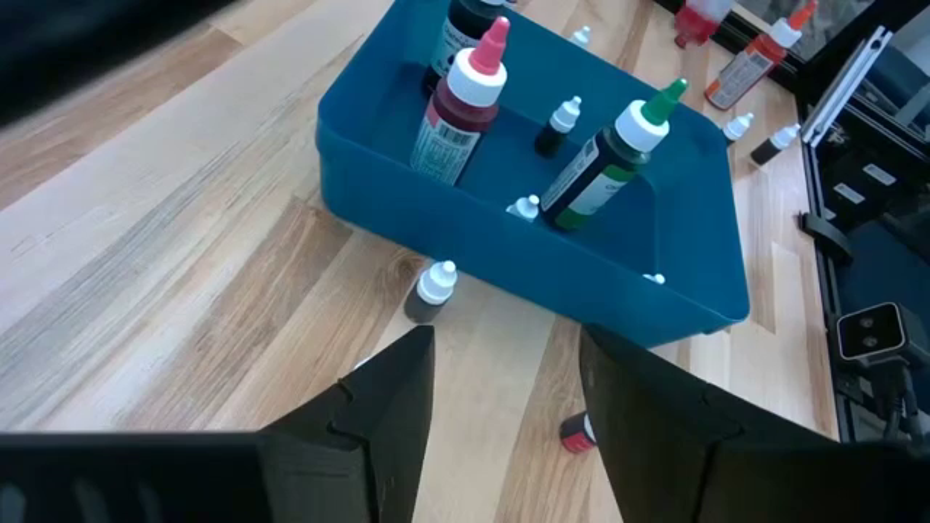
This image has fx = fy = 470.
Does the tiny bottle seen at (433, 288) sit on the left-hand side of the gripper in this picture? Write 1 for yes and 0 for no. 1
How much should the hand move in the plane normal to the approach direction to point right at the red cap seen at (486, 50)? You'd move 0.2 centimetres left and 7.6 centimetres up.
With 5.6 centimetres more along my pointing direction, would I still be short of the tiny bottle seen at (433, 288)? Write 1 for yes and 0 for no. 1
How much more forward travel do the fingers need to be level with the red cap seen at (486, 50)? That'd be 14.6 centimetres.
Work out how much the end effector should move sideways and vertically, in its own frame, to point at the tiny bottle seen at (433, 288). You'd move 2.8 centimetres left and 3.6 centimetres down.
